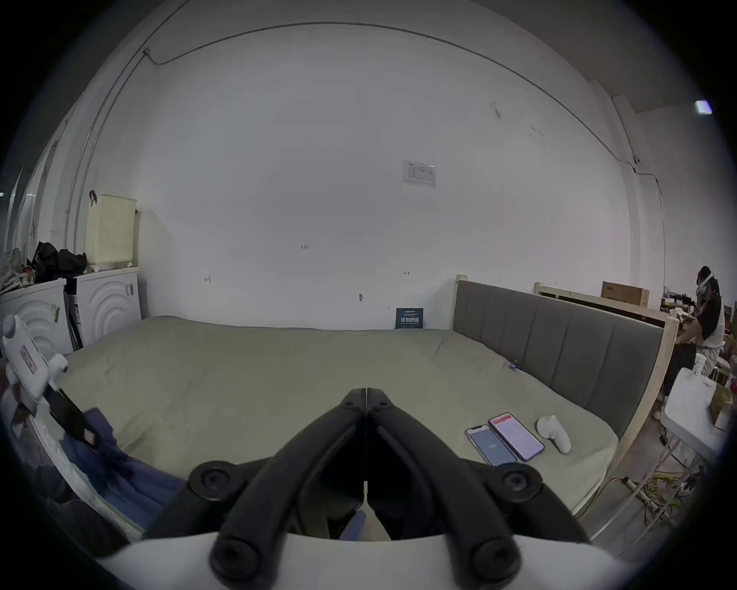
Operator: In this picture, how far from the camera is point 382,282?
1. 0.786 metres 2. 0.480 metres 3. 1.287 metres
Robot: 3.
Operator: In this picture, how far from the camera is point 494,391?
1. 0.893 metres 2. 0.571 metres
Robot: 2.
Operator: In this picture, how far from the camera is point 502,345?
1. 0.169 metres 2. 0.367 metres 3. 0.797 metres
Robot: 3.
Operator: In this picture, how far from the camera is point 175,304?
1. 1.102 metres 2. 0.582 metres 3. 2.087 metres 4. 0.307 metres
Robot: 1.
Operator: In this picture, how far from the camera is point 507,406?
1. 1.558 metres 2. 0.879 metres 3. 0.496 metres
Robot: 3.
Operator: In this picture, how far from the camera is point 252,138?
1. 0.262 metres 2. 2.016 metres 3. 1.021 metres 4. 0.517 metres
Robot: 3.
